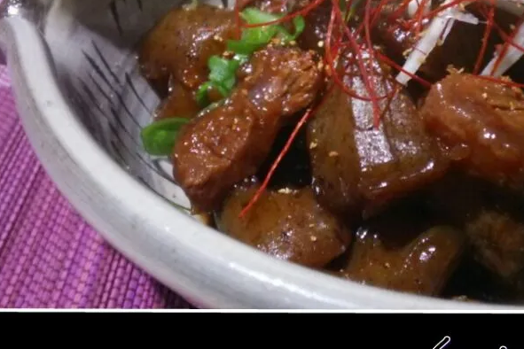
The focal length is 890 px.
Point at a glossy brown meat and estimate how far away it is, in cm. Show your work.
Location: (244, 123)
Opposite edges: (185, 192), (308, 52)
Apparent span = sqrt((308 - 185)^2 + (192 - 52)^2) = 186 px
Real span: about 3.6 cm
Distance from the camera = focal length * real span / apparent span = 890 * 3.6 / 186 = 17.2 cm
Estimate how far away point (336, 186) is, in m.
0.163
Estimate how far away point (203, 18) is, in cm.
19.7
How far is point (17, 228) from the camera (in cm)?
19.0
